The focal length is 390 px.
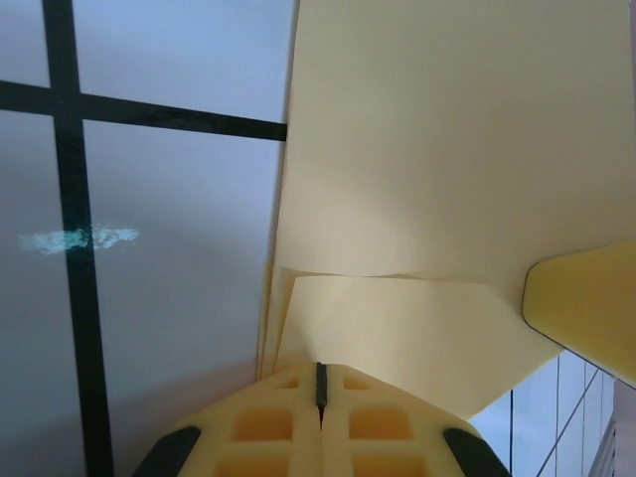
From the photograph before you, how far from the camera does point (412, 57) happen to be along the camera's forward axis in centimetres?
11.0

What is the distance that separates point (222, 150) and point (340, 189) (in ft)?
0.11

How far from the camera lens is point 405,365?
121 mm

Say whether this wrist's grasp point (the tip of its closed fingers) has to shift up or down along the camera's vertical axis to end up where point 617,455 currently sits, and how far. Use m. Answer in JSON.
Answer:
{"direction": "down", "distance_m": 0.260}

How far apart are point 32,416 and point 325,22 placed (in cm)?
9.9

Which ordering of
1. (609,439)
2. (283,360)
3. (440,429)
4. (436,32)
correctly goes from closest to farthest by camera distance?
(440,429), (283,360), (436,32), (609,439)

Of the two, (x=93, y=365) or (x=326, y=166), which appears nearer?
(x=93, y=365)

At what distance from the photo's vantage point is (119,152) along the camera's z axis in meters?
0.07

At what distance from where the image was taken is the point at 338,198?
10.1 centimetres

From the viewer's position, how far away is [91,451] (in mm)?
64

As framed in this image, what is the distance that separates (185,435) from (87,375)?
0.02 meters

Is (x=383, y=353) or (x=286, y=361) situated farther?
(x=383, y=353)

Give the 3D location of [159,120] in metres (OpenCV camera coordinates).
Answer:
(-0.028, -0.021, 0.069)

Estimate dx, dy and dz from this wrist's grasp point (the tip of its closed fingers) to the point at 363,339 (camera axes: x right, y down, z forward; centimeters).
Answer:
(1.2, -0.7, 1.5)

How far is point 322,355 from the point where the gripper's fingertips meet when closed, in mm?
9

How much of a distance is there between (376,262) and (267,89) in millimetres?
53

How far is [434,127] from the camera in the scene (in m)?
0.12

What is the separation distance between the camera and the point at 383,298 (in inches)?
4.40

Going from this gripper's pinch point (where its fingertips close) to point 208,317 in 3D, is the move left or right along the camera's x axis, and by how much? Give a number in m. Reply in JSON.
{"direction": "left", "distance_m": 0.023}

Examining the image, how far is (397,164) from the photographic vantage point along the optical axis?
0.11 m

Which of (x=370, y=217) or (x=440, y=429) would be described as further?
(x=370, y=217)

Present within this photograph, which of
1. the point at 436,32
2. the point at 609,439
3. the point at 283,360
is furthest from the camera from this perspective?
the point at 609,439

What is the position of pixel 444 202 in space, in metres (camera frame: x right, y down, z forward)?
(0.040, -0.012, 0.122)

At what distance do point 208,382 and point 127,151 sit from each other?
1.82 inches

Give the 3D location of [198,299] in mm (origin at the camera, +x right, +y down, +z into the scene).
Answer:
(-23, 11, 76)

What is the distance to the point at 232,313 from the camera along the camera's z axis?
8.2 centimetres
